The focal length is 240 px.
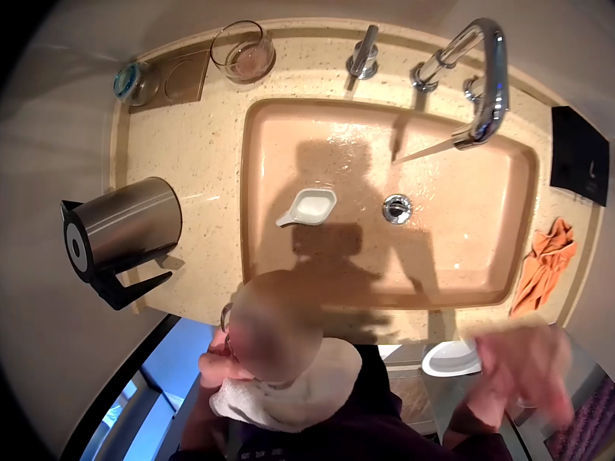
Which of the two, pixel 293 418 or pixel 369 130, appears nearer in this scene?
pixel 293 418

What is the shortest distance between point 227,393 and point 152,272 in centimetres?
35.1

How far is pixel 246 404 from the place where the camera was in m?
0.190

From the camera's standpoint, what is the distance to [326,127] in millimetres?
432

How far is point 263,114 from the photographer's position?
0.421 meters

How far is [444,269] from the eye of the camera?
1.579ft

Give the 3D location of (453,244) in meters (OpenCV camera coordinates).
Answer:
(0.330, 0.032, 0.463)

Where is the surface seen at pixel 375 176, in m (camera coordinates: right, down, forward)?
(0.132, -0.108, 0.443)

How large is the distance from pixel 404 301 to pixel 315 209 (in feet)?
0.885

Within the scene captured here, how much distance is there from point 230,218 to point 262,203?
0.356 ft

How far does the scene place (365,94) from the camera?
1.014ft

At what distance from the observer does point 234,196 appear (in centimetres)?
37.8

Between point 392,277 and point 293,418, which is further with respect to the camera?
point 392,277

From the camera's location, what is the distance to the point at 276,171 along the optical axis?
46.4 centimetres

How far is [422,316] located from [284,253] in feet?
1.017

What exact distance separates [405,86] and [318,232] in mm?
325

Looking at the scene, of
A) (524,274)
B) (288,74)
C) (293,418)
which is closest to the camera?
(293,418)

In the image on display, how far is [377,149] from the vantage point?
429 mm

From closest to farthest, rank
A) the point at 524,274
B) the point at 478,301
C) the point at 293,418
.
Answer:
the point at 293,418 → the point at 524,274 → the point at 478,301

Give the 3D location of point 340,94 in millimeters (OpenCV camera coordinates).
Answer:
(44, -208, 314)

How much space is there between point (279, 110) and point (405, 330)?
503 mm

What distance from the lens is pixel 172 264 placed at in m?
0.430

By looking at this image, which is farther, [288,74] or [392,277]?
[392,277]
